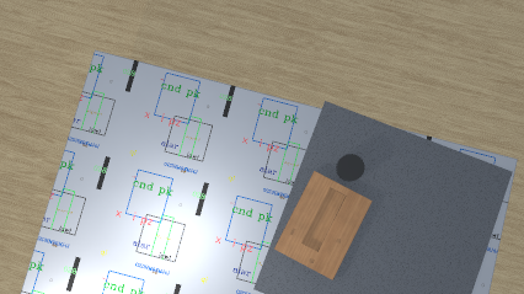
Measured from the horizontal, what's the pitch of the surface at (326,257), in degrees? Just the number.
0

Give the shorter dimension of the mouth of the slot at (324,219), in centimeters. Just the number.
3.3

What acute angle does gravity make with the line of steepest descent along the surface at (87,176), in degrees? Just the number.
90

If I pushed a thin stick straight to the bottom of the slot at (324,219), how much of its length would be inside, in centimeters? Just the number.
1.3

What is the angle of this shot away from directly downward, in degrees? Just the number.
7

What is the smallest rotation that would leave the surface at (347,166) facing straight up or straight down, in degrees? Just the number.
1

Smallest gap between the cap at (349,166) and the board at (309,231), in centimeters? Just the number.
1.0

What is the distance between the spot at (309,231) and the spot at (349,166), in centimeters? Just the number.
13.9

